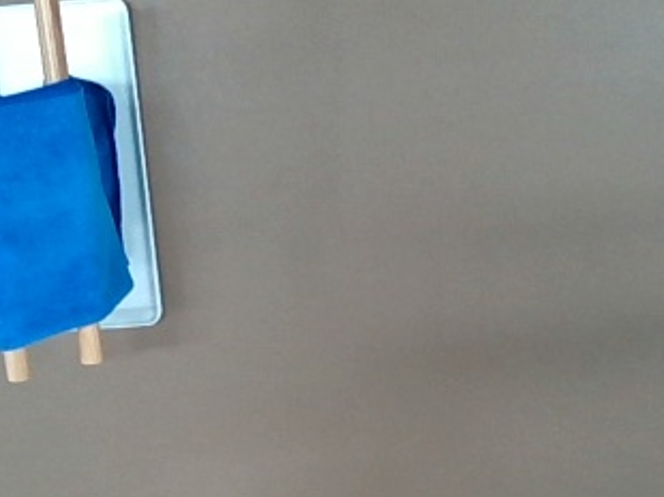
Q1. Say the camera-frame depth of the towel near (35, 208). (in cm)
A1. 49.8 cm

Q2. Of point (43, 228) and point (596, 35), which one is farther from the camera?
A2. point (596, 35)

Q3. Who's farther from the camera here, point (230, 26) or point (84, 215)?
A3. point (230, 26)

